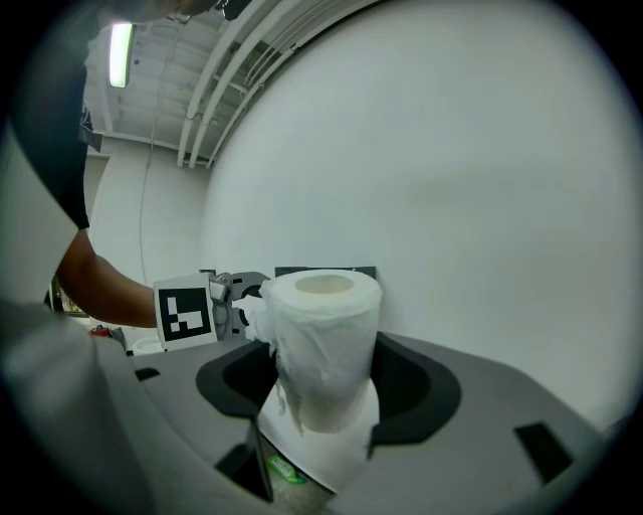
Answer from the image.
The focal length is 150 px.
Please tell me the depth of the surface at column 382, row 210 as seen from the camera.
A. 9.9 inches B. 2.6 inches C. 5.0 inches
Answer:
A
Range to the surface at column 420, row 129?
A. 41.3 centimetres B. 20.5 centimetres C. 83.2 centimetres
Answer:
B
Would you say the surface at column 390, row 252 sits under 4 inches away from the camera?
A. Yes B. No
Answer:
B
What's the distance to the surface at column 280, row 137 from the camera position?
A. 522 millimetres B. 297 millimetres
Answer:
A
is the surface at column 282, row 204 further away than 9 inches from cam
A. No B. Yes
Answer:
B
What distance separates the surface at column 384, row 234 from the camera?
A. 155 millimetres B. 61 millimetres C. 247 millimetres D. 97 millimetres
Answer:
C
